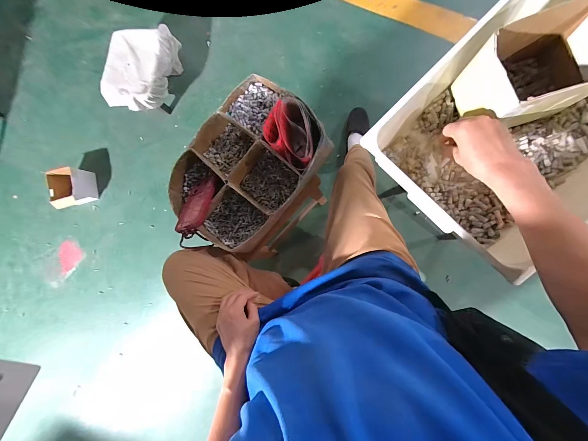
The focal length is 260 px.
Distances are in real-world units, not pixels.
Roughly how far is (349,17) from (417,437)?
1332 millimetres

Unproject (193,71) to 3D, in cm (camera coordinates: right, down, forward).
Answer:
(-44.2, -65.8, 113.1)

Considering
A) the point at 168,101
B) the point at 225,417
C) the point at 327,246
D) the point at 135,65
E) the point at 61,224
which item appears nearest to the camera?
the point at 225,417

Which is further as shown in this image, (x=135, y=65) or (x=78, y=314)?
(x=78, y=314)

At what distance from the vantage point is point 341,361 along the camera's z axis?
266 mm

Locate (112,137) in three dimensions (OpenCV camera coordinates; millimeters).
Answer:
(-826, -378, 1166)

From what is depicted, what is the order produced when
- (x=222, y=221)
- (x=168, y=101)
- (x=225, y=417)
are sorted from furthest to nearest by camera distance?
(x=168, y=101) → (x=222, y=221) → (x=225, y=417)

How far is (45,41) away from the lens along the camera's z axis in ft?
3.982

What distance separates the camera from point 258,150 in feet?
2.074

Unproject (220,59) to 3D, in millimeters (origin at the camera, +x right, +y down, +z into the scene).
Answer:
(-328, -715, 1138)

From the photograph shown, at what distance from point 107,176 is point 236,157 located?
89.8cm

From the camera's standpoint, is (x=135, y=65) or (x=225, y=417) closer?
(x=225, y=417)

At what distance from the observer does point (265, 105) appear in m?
0.648

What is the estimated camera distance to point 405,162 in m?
0.467

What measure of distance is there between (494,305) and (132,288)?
146.2 centimetres

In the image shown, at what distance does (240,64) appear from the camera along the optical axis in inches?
45.20

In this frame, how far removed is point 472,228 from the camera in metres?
0.425

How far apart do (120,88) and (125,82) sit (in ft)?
0.094

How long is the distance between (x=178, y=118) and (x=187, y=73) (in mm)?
196

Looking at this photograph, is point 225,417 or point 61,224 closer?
point 225,417

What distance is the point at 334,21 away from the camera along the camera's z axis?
107.8cm

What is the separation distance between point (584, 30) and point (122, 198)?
1428 millimetres

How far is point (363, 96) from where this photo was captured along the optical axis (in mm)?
1065
